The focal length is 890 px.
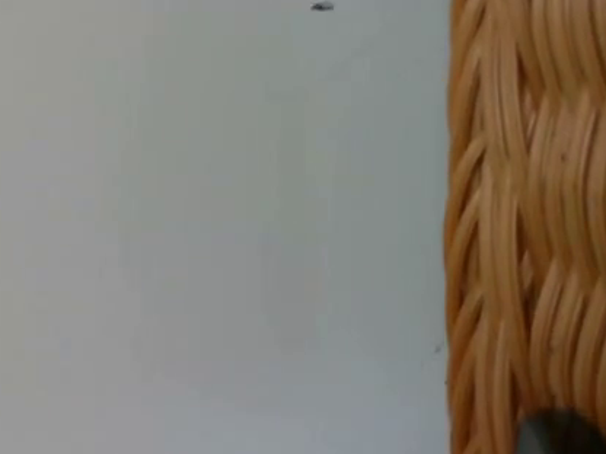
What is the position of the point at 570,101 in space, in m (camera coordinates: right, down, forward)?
(0.036, -0.017, 0.122)

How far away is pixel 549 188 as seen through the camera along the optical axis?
0.403ft

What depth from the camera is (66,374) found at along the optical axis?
237mm

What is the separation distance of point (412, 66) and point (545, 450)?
20.4 cm

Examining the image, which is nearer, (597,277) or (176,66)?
(597,277)

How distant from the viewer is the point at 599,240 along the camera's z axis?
114mm

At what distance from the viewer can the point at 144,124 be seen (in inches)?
9.60

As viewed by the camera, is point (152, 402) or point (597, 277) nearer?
point (597, 277)

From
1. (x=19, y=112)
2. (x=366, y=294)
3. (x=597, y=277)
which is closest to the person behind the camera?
(x=597, y=277)

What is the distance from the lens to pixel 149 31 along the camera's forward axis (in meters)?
0.24

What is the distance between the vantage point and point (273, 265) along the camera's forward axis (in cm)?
26.8

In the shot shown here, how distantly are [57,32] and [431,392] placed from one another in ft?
0.55

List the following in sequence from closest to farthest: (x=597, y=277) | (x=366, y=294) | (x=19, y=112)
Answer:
(x=597, y=277) → (x=19, y=112) → (x=366, y=294)

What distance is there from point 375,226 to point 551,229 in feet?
0.55

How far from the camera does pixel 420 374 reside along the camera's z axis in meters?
0.30

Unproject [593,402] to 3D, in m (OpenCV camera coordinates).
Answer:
(0.037, 0.022, 0.114)

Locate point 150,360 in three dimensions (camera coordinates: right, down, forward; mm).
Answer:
(-43, 37, 249)

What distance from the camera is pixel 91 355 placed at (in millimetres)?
240

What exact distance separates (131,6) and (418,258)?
0.12 metres

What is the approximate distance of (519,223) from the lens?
5.14 inches

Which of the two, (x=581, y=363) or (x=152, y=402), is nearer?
(x=581, y=363)

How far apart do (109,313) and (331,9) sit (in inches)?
4.51

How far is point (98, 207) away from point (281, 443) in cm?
9.3
